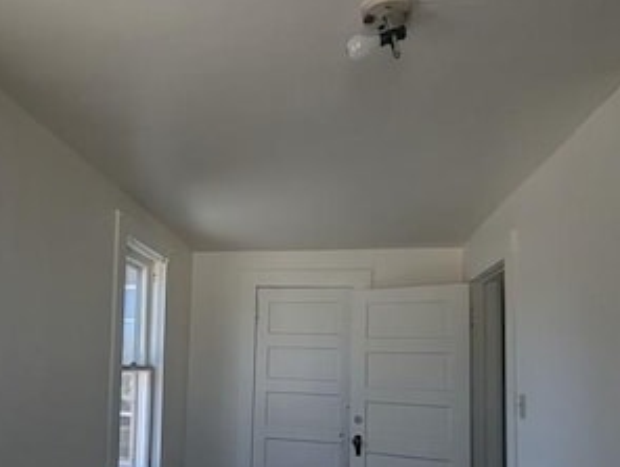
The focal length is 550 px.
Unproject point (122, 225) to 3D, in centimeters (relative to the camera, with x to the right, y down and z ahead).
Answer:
(-103, -4, 291)

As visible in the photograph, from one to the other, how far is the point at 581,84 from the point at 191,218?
86.4 inches

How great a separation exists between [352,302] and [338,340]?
0.32 meters

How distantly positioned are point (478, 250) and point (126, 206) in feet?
7.51

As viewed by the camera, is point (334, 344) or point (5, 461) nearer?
point (5, 461)

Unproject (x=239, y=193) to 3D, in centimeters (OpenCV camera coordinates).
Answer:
(-41, -20, 306)

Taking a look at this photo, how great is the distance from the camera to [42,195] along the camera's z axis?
210 centimetres

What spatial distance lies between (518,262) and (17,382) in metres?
2.47

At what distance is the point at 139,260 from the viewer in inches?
139

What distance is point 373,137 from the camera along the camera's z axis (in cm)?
243

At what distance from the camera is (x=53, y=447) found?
2.04 m

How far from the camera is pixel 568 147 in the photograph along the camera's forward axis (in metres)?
2.57

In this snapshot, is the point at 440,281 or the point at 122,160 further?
the point at 440,281

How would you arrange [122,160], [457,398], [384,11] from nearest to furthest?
1. [384,11]
2. [122,160]
3. [457,398]

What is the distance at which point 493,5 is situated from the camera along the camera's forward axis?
1.65 metres

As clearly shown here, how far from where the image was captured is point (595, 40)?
1870 millimetres

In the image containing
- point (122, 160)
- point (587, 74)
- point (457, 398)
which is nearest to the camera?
point (587, 74)

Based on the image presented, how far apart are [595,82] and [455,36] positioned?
2.00ft

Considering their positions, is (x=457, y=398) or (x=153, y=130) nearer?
(x=153, y=130)

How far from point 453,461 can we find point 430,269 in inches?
54.9

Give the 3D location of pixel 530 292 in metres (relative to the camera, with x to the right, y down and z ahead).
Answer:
(0.99, 0.31, 2.88)

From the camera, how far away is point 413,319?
4.09 meters

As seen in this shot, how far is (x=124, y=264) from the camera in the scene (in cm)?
292
